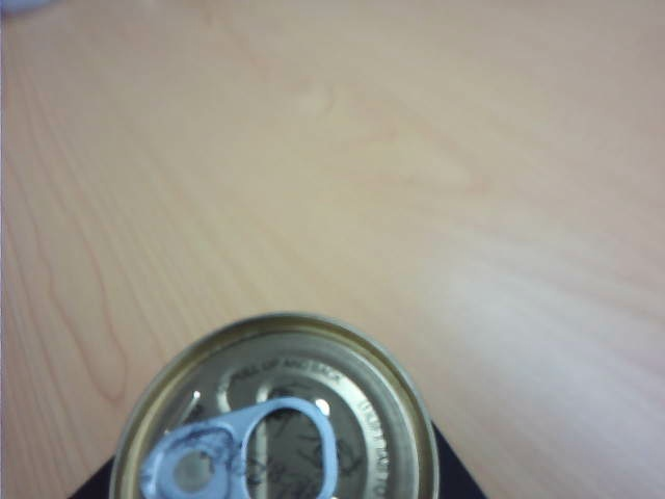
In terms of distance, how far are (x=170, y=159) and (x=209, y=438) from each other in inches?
11.30

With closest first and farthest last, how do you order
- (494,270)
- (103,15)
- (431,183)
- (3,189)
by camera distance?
1. (494,270)
2. (431,183)
3. (3,189)
4. (103,15)

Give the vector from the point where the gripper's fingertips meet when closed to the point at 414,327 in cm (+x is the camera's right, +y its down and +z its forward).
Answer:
(4.3, -0.1, 11.9)

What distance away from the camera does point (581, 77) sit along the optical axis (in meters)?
0.326

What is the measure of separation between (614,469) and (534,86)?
0.253m

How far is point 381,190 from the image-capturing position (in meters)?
0.281

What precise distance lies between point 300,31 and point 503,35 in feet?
0.601

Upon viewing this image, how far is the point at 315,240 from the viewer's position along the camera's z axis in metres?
0.262

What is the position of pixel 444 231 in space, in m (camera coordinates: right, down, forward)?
(0.056, -0.009, 0.251)

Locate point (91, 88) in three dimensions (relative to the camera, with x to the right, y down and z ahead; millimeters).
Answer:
(-226, -146, 436)

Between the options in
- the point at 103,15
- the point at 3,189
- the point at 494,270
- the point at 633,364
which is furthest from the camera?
the point at 103,15

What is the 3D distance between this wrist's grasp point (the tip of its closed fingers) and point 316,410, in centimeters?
1.0

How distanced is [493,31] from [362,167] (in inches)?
7.57

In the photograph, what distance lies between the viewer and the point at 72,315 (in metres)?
0.252

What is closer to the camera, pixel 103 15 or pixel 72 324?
pixel 72 324

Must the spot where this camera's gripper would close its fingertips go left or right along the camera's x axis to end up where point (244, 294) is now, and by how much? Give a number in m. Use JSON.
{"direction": "left", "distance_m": 0.039}

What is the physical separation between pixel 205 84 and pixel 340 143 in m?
0.162

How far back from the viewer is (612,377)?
186 mm

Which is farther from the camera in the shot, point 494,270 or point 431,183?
point 431,183

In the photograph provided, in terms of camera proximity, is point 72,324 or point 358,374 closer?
point 358,374

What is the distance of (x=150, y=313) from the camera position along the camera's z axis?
245 mm

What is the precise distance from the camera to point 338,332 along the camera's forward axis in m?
0.099

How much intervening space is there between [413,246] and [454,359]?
67 millimetres

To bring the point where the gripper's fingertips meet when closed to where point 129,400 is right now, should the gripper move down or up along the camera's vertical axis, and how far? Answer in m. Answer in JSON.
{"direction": "down", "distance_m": 0.031}

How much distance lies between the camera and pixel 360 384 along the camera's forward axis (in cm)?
9.3

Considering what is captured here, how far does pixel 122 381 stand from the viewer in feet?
0.723

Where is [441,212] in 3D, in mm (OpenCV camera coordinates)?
(57, -20, 261)
